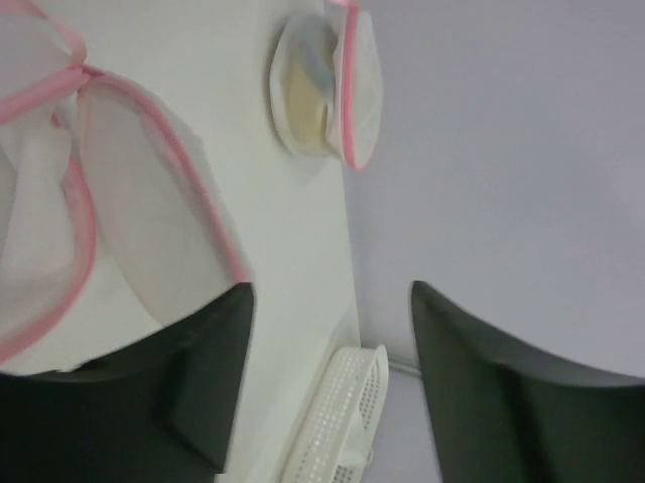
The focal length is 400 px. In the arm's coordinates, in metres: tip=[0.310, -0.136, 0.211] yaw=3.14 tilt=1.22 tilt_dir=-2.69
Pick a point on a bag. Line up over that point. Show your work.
Bag: at (326, 83)
Where the gripper would land: (9, 220)
Error right in the picture ~ 0.257 m
Error up in the picture ~ 0.056 m
Picture right, in the arm's axes = (cos(yaw), sin(yaw)) = (cos(3.14), sin(3.14)) = (-1.000, 0.002)
Picture up, in the arm's axes = (-sin(yaw), cos(yaw)) = (-0.002, -1.000)
Move = error right * picture right + error up * picture up = 0.257 * (-1.000, 0.002) + 0.056 * (-0.002, -1.000) = (-0.257, -0.055) m
Target = tip + move = (0.310, -0.136) + (-0.257, -0.055) = (0.053, -0.191) m
Length of the move = sqrt((-0.257)**2 + (-0.055)**2) = 0.263 m
Lined up before moving (within 0.02 m)? 0.263 >= 0.02, so no
